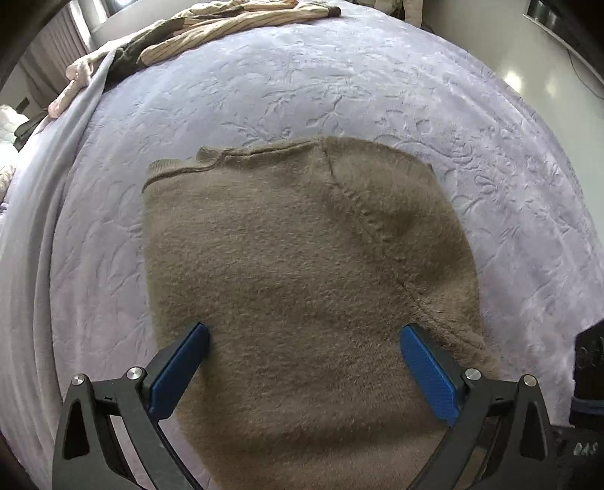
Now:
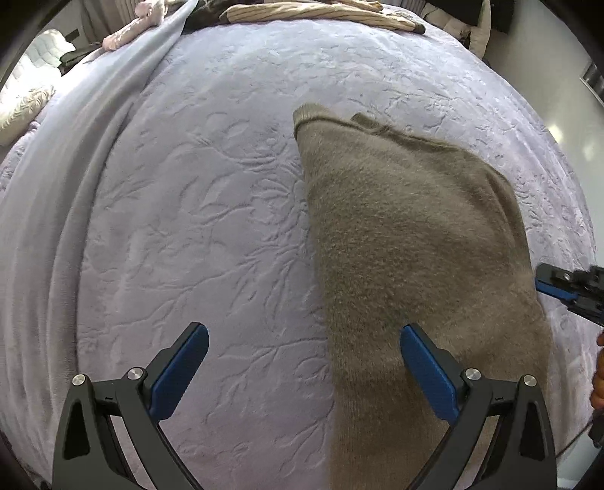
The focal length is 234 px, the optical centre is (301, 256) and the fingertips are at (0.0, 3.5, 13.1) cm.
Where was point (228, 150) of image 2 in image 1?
[121, 220]
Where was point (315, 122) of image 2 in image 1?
[151, 184]
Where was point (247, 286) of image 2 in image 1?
[141, 346]
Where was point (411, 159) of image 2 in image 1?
[249, 182]
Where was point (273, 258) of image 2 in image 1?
[152, 319]
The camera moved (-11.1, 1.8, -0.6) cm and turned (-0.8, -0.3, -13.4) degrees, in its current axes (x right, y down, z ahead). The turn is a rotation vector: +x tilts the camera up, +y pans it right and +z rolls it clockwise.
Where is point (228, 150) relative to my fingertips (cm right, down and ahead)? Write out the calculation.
Match in image 1: (121, 220)
Lens distortion: too large to triangulate
Depth by eye ≈ 20.3 cm
Right of the camera ≈ -7.1 cm
Down from the camera ≈ -10.4 cm
Offset = (right, down, depth) − fingertips = (-7.1, -10.4, 20.3) − (0.0, 3.5, 13.1) = (-7.1, -13.9, 7.2) cm
Between the fingers? no
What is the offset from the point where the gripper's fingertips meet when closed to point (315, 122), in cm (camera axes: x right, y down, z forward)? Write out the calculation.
Match in image 1: (151, 184)
Lens distortion: too large to triangulate
Depth by eye ≈ 15.5 cm
Right of the camera ≈ 1.0 cm
Down from the camera ≈ -10.2 cm
Offset = (right, down, depth) − fingertips = (1.0, -10.2, 15.5) − (0.0, 3.5, 13.1) = (1.0, -13.7, 2.4) cm
Between the fingers? no
